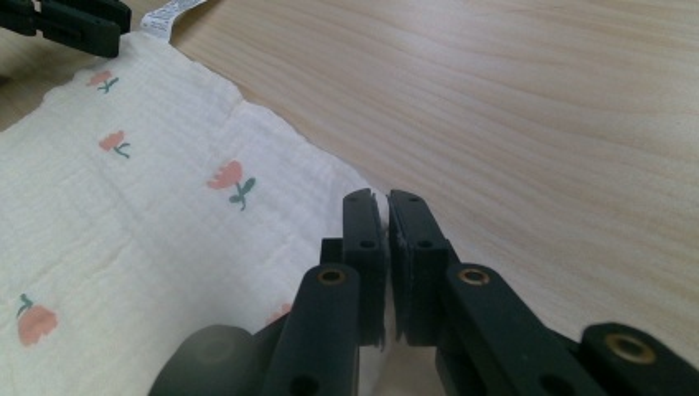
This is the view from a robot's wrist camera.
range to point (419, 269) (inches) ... 3
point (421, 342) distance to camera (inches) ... 3
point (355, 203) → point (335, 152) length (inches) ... 3
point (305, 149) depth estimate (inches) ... 6
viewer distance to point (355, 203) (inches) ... 4
